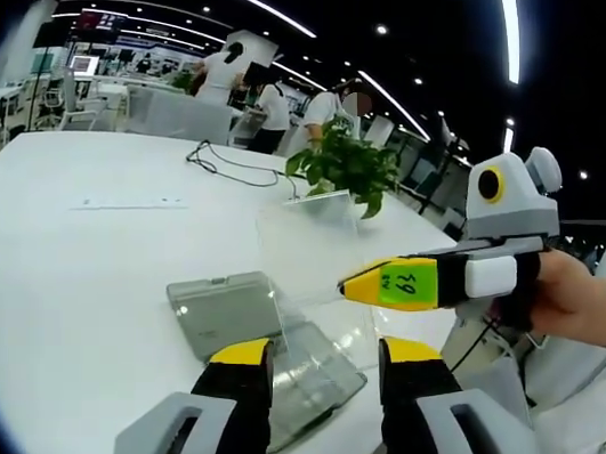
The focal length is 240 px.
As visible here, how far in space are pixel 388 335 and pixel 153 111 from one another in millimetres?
1174

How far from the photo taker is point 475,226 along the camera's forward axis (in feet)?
0.528

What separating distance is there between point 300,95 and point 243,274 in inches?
230.60

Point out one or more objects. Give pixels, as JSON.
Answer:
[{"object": "thin clear plastic divider", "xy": [308, 249]}]

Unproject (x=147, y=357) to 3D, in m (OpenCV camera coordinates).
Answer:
(-0.181, 0.144, 0.201)

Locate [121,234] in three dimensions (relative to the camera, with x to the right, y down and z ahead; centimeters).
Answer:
(-32.3, 1.0, 33.7)

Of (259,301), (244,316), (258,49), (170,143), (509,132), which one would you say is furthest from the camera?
(258,49)

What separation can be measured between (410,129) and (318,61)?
2686mm

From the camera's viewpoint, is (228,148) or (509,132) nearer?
(228,148)

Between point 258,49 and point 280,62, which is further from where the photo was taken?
point 280,62

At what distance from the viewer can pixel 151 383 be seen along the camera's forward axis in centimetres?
17.6

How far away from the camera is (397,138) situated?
16.057 ft

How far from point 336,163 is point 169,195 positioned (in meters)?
0.455

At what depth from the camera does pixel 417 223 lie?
55.68 inches

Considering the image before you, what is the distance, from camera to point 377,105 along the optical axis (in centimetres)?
477.9

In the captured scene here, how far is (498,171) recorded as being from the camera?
129 millimetres

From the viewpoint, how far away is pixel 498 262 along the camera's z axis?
9.2cm

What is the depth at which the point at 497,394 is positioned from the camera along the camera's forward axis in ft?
0.559
